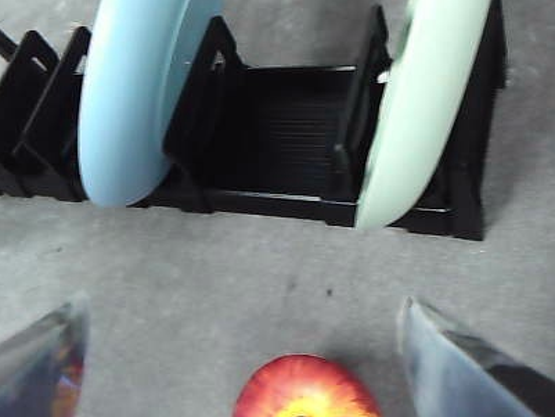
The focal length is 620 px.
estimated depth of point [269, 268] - 40 centimeters
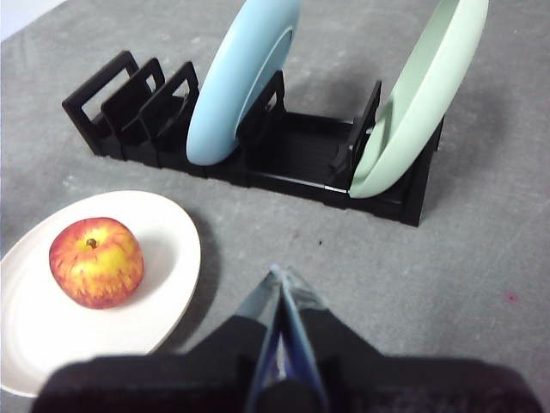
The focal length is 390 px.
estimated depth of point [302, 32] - 63 centimeters
